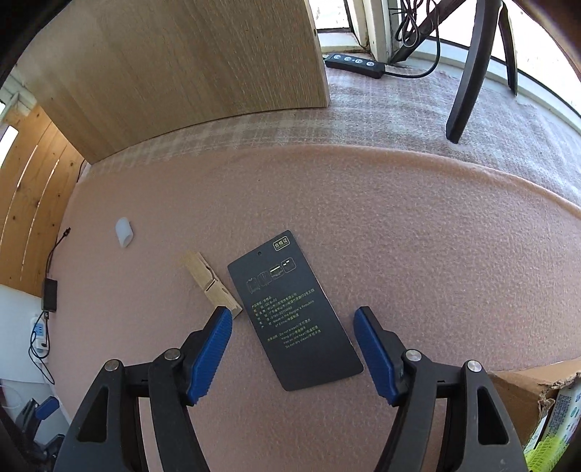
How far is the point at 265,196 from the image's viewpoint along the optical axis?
0.16m

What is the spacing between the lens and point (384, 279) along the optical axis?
0.12 m

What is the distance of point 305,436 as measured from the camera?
0.11m

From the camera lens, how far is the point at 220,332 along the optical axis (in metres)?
0.10

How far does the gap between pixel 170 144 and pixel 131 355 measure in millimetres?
246

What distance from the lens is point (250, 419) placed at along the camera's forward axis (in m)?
0.12

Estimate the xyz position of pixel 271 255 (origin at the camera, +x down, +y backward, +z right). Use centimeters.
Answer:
(0.2, -14.5, -1.3)

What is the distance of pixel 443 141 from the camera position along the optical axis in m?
0.13

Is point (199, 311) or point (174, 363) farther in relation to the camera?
point (199, 311)

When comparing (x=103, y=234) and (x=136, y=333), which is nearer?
(x=136, y=333)

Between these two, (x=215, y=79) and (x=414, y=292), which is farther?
(x=215, y=79)

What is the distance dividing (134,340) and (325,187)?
0.22 meters

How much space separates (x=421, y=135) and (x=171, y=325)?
252mm

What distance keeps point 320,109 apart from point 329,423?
0.799 feet

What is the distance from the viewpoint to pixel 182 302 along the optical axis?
157mm

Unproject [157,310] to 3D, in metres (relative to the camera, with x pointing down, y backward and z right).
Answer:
(0.050, -0.162, -0.115)

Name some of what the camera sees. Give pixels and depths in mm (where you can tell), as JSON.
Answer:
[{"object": "cardboard box", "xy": [526, 395]}, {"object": "small white cap", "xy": [124, 232], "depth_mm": 191}, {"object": "wooden clothespin", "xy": [210, 285], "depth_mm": 139}]

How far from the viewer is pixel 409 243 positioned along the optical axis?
0.399ft
